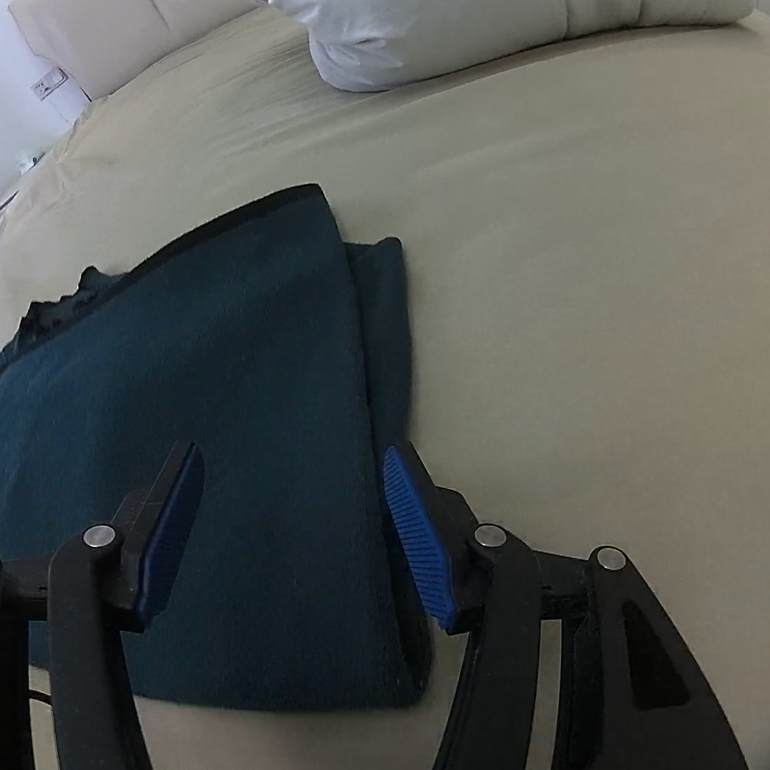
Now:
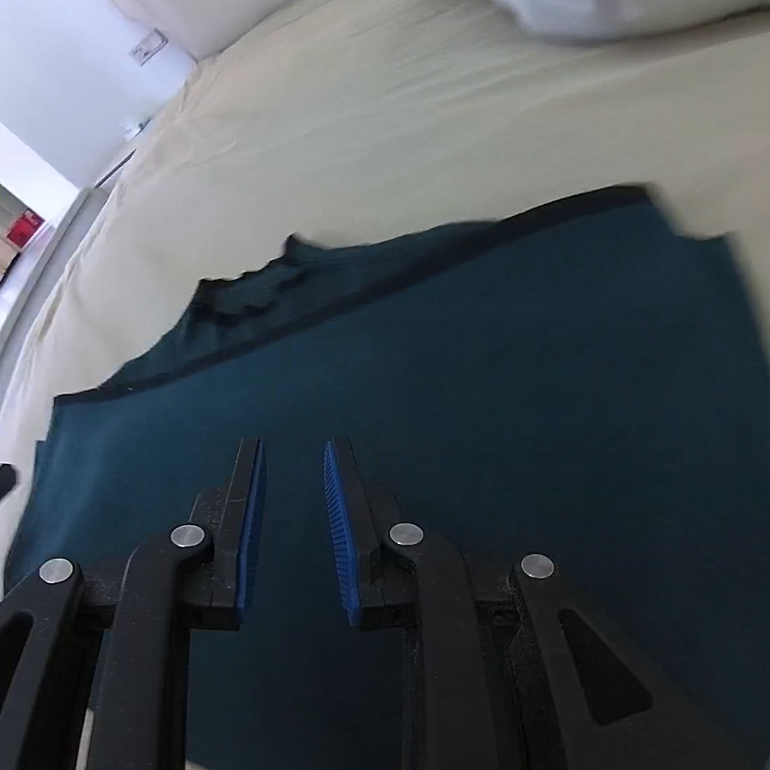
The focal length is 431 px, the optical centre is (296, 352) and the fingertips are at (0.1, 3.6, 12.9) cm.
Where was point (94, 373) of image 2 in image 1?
out of view
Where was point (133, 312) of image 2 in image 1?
out of view
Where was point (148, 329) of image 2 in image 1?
out of view
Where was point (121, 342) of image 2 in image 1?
out of view
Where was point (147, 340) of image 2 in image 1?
out of view
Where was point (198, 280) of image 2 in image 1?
[30, 302]
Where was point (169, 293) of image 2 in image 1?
[13, 314]
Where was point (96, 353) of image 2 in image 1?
out of view
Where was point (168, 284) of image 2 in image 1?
[14, 306]
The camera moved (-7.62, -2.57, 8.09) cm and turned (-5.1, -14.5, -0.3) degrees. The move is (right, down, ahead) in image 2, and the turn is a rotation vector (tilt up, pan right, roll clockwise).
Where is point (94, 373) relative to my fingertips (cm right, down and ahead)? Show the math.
In image 1: out of view, so can't triangulate
Estimated depth ≈ 30.5 cm
Right of the camera ≈ -15.5 cm
Down from the camera ≈ 1.6 cm
From the fingertips = (right, down, depth) - fingertips = (-15.5, 1.6, 30.5) - (0.1, 3.6, 12.9) = (-15.6, -2.0, 17.6) cm
Would the fingertips close on that exact spot? no
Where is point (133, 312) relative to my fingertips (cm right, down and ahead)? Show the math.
In image 1: out of view, so can't triangulate
Estimated depth ≈ 31.5 cm
Right of the camera ≈ -12.6 cm
Down from the camera ≈ -3.0 cm
From the fingertips = (right, down, depth) - fingertips = (-12.6, -3.0, 31.5) - (0.1, 3.6, 12.9) = (-12.7, -6.6, 18.6) cm
Would the fingertips close on that exact spot? no
